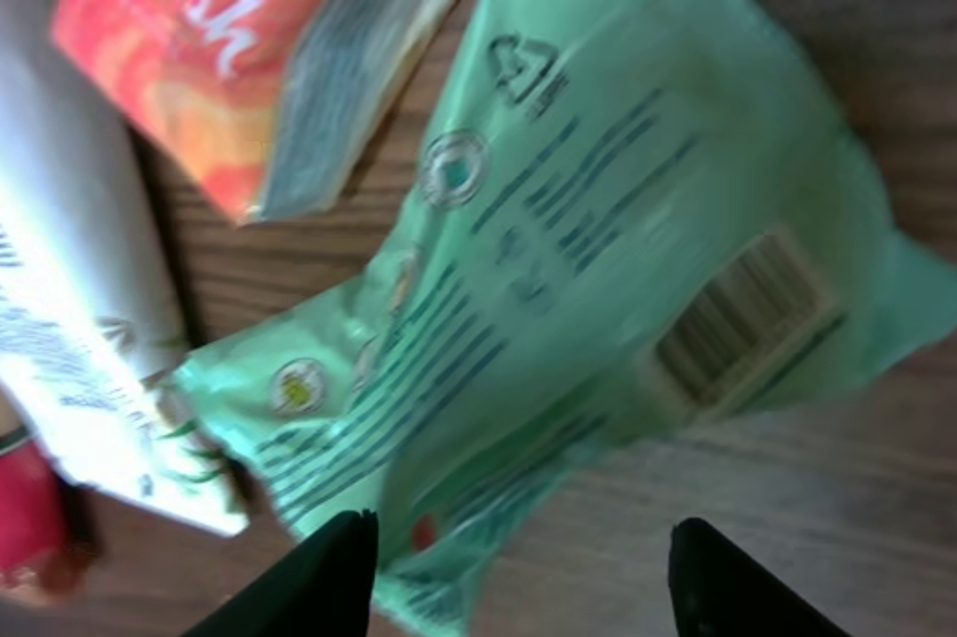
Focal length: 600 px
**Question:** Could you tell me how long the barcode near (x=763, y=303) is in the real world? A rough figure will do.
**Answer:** 1 inch

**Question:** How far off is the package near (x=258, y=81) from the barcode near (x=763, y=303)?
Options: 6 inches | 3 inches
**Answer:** 3 inches

